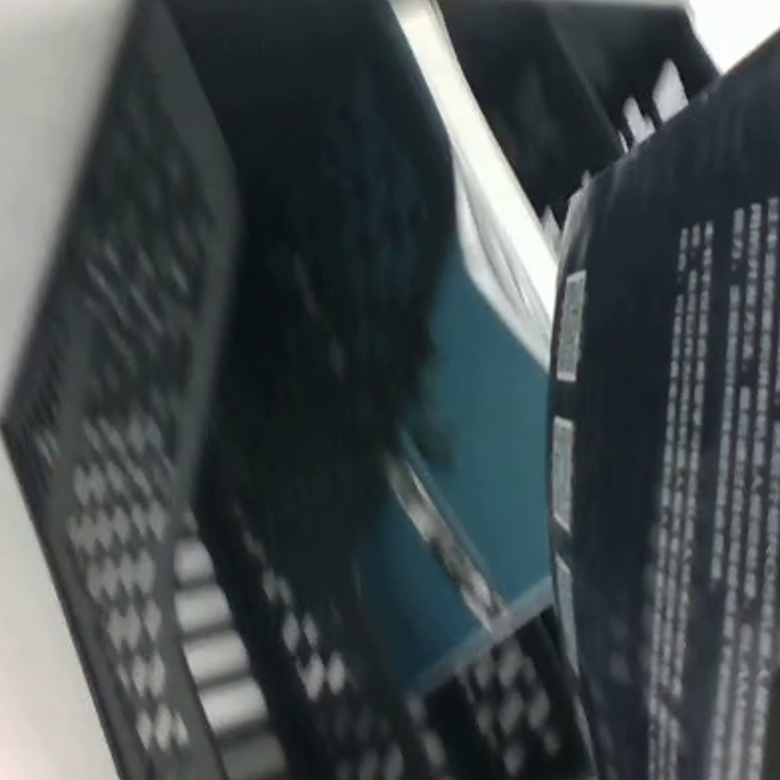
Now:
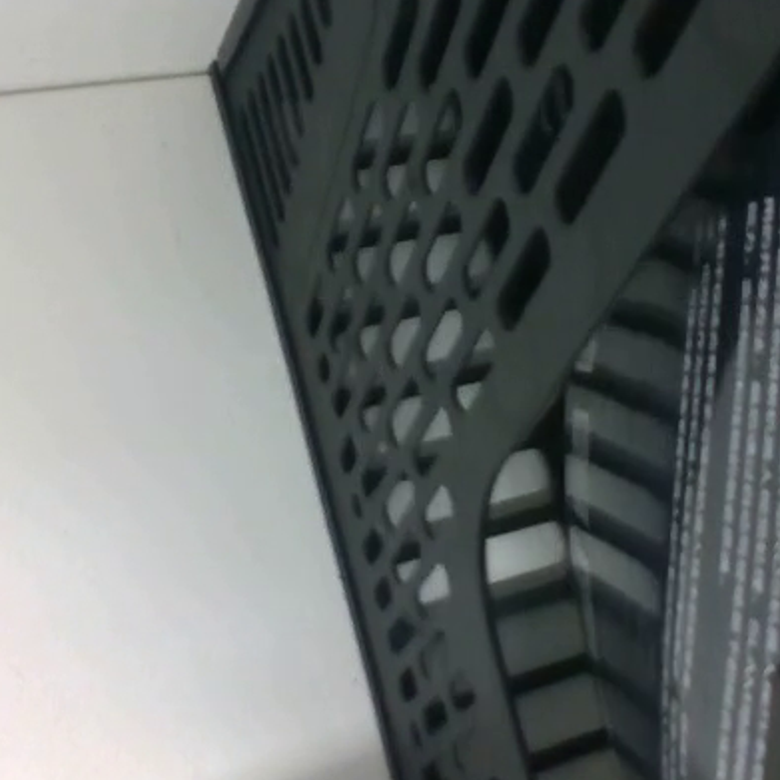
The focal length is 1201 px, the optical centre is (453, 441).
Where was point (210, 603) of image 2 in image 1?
[6, 771]
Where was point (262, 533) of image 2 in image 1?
[43, 721]
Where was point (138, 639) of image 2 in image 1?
out of view
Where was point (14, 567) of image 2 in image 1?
out of view
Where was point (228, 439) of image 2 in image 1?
[15, 660]
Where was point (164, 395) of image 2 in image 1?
out of view
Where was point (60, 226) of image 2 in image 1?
out of view
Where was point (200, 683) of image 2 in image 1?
out of view
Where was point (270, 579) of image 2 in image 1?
[50, 752]
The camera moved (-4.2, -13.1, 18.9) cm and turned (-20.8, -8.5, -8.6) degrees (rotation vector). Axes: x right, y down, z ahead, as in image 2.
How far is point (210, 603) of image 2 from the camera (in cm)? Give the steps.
Match in image 1: (6, 771)
Lens distortion: small
Corrected for the turn = (6, 771) rotated by (20.8, 8.5, 8.6) degrees = (199, 270)
Shift in y = 270 - 603 = -333 px
Pixels from centre = 270 - 441 = -171 px
Depth = (focal length * move down - pixels from centre * move ahead) / shift = (1201 * (-13.1) - (-171) * 18.9) / (-333) = (-15733.1 - (-3231.9)) / (-333) = -12501.2 / (-333) = 37.5 cm
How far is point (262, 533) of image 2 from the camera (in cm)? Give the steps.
Match in image 1: (43, 721)
Lens distortion: small
Corrected for the turn = (43, 721) rotated by (20.8, 8.5, 8.6) degrees = (235, 229)
Shift in y = 229 - 533 = -304 px
Pixels from centre = 229 - 441 = -212 px
Depth = (focal length * move down - pixels from centre * move ahead) / shift = (1201 * (-13.1) - (-212) * 18.9) / (-304) = (-15733.1 - (-4006.8)) / (-304) = -11726.3 / (-304) = 38.6 cm
